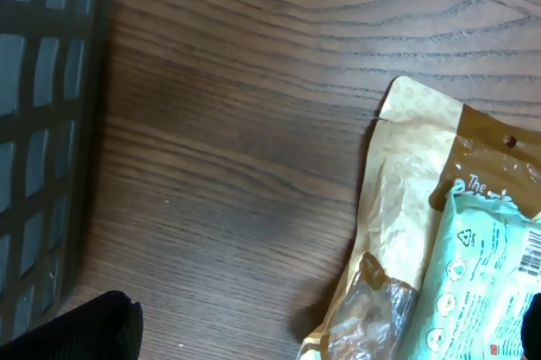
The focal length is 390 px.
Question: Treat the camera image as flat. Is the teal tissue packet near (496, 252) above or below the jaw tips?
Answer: Above

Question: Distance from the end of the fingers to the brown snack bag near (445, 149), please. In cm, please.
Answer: 14.7 centimeters

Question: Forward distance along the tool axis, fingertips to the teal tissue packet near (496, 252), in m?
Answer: 0.096 meters

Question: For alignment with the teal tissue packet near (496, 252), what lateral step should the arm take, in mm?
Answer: Right by 95 millimeters

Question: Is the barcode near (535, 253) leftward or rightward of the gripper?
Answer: Right

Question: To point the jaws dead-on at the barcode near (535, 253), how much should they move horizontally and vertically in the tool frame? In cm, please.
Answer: Right by 12.0 centimeters / down by 5.9 centimeters

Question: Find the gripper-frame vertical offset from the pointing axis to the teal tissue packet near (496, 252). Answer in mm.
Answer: Down by 54 millimeters

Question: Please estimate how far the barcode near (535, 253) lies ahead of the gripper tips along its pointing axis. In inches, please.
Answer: 4.0 inches

